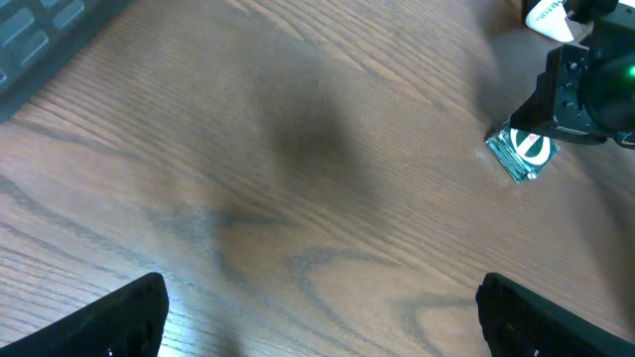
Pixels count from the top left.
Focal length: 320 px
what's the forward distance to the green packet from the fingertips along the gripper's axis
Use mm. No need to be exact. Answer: About 259 millimetres.
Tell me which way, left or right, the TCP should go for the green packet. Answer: Right.
